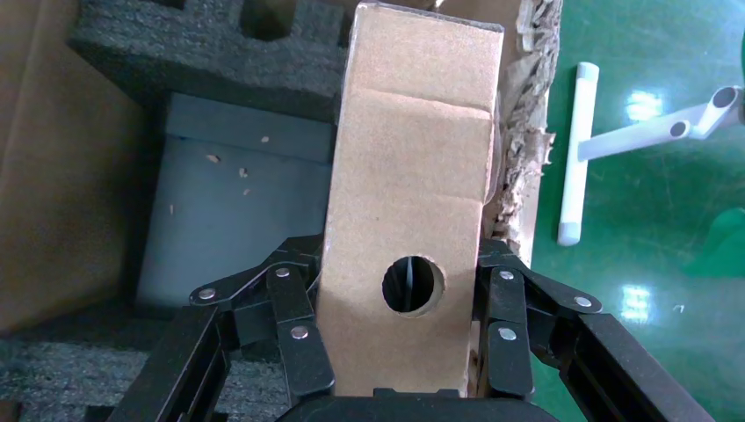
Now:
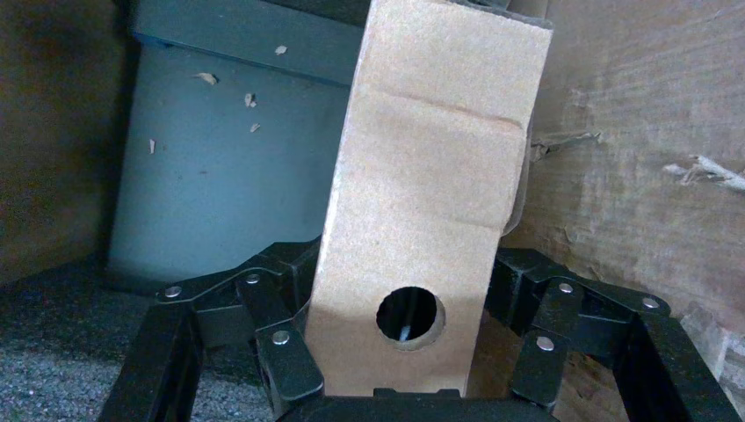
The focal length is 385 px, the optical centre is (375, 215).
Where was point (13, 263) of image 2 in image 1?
[75, 297]
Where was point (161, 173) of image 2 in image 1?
[178, 228]
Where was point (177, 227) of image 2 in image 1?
[190, 267]
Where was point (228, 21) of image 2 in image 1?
[227, 121]
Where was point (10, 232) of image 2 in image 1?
[76, 275]
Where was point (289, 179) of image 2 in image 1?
[272, 228]
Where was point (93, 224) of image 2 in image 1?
[127, 268]
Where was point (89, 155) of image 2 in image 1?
[126, 218]
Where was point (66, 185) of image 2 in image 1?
[110, 240]
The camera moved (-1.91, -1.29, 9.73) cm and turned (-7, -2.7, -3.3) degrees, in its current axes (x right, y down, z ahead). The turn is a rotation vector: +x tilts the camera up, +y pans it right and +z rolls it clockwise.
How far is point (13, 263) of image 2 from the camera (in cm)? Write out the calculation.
In image 1: (75, 297)
Lens distortion: small
Corrected for the turn = (75, 297) rotated by (7, 2.7, 3.3) degrees = (105, 231)
Shift in x = 105 − 13 = 92 px
Pixels from centre = 105 − 375 = -270 px
Depth = (focal length × move right − pixels from centre × move ahead) ÷ shift = (385 × (-1.91) − (-270) × 9.73) ÷ 92 = (-735.35 − (-2627.1)) ÷ 92 = 1891.75 ÷ 92 = 20.6 cm
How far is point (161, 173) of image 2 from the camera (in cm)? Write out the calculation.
In image 1: (178, 228)
Lens distortion: small
Corrected for the turn = (178, 228) rotated by (7, 2.7, 3.3) degrees = (200, 170)
Shift in x = 200 − 161 = 39 px
Pixels from centre = 200 − 375 = -175 px
Depth = (focal length × move right − pixels from centre × move ahead) ÷ shift = (385 × (-1.91) − (-175) × 9.73) ÷ 39 = (-735.35 − (-1702.75)) ÷ 39 = 967.4 ÷ 39 = 24.8 cm
